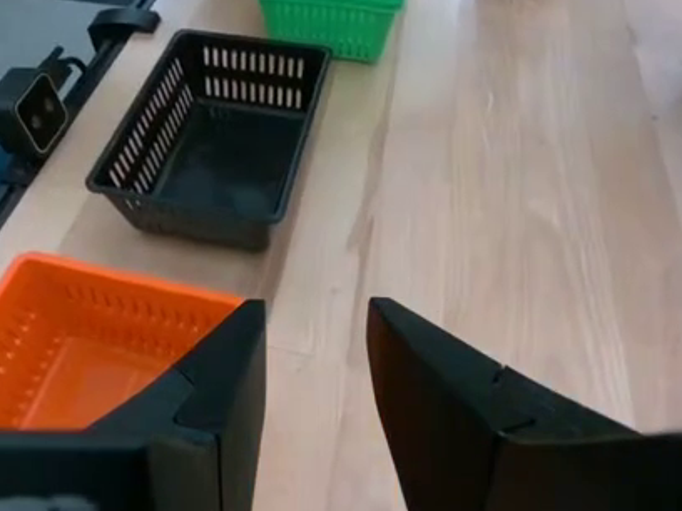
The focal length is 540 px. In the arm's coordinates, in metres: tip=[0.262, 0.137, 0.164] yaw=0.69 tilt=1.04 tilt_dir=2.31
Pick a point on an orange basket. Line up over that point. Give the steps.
Orange basket: at (84, 329)
Spot straight below the gripper: (318, 509)
Gap right in the image ~ -0.115 m
Gap up in the image ~ 0.079 m
Image right, in the arm's axes = (cos(yaw), sin(yaw)) = (cos(0.69), sin(0.69)) = (0.771, 0.637)
Image up, in the arm's axes = (-sin(yaw), cos(yaw)) = (-0.637, 0.771)
Move = gap right * image right + gap up * image up = -0.115 * (0.771, 0.637) + 0.079 * (-0.637, 0.771) = (-0.139, -0.012) m
Target = tip + move = (0.262, 0.137) + (-0.139, -0.012) = (0.123, 0.125) m
Length of the move = sqrt((-0.139)**2 + (-0.012)**2) = 0.140 m
Lined up before the move (within 0.02 m)? 0.140 >= 0.02, so no
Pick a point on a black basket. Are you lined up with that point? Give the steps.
Black basket: at (196, 167)
Spot straight below the gripper: (318, 509)
Gap right in the image ~ -0.071 m
Gap up in the image ~ 0.212 m
Image right, in the arm's axes = (cos(yaw), sin(yaw)) = (cos(0.69), sin(0.69)) = (0.771, 0.637)
Image up, in the arm's axes = (-sin(yaw), cos(yaw)) = (-0.637, 0.771)
Move = gap right * image right + gap up * image up = -0.071 * (0.771, 0.637) + 0.212 * (-0.637, 0.771) = (-0.190, 0.118) m
Target = tip + move = (0.262, 0.137) + (-0.190, 0.118) = (0.072, 0.255) m
Length of the move = sqrt((-0.190)**2 + 0.118**2) = 0.224 m
Lined up (within 0.02 m)? 0.224 >= 0.02, so no
